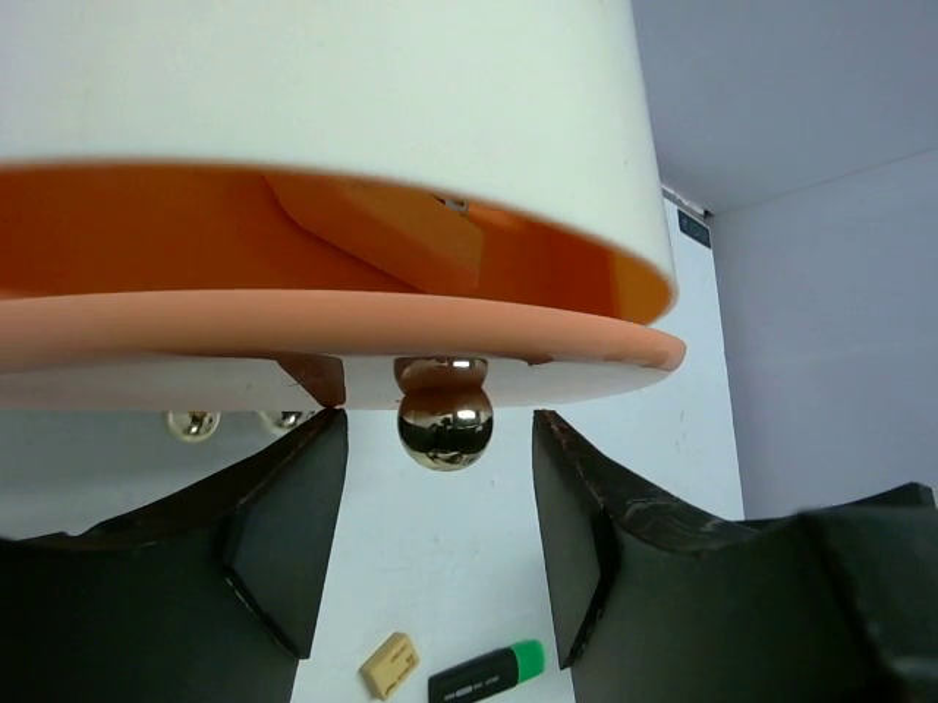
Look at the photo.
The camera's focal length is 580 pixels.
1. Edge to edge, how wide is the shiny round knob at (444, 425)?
The shiny round knob at (444, 425): about 0.8in.
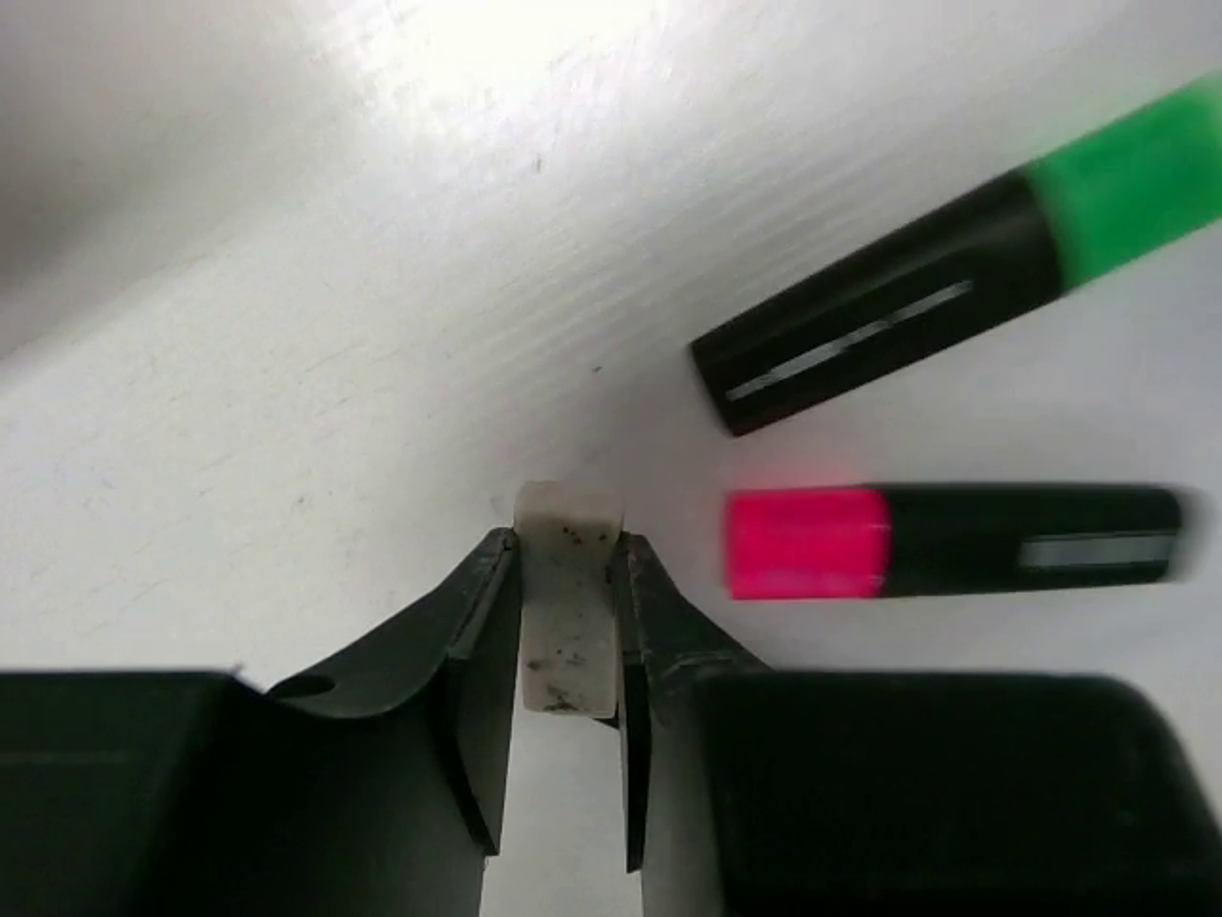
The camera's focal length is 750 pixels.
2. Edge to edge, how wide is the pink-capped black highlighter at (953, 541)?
The pink-capped black highlighter at (953, 541): about 1.0in.
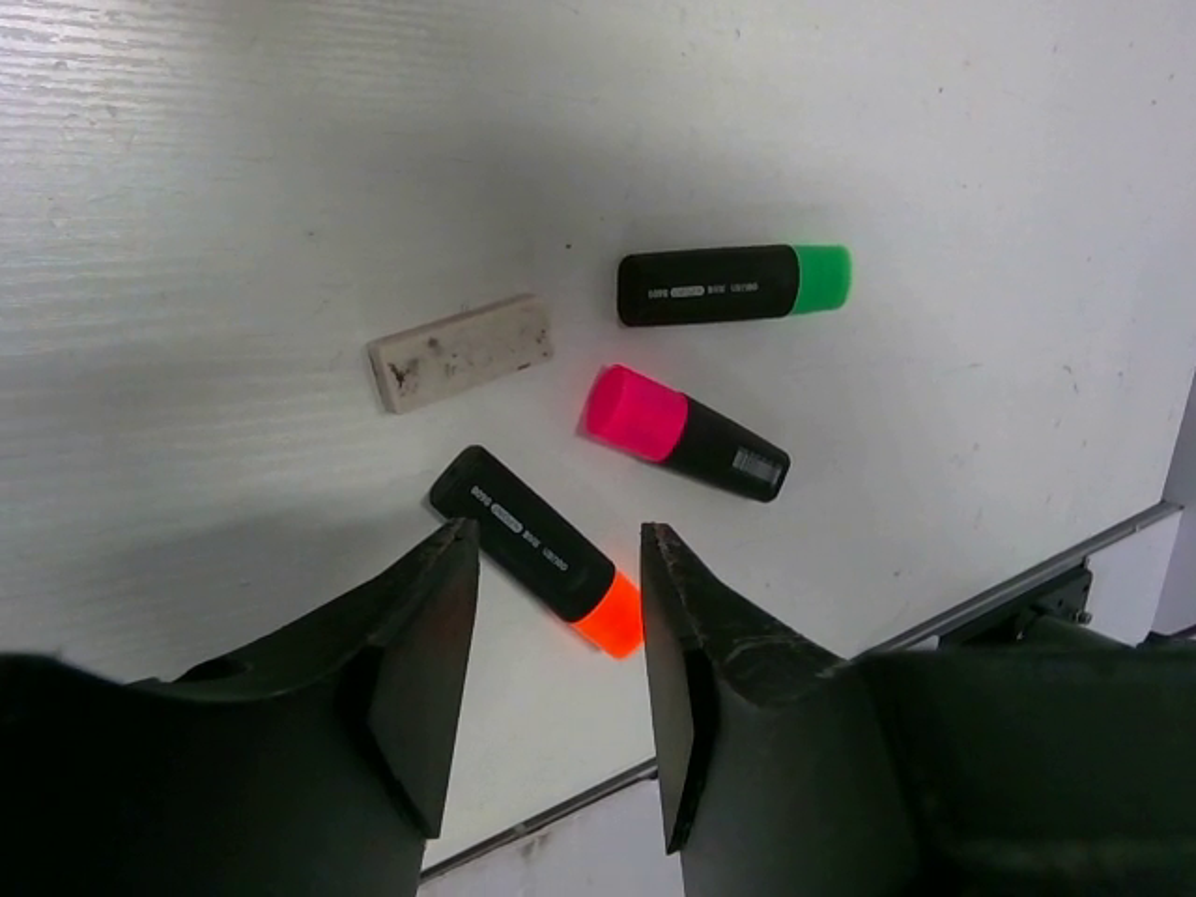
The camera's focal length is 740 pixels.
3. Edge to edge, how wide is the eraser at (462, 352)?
The eraser at (462, 352): about 0.8in.
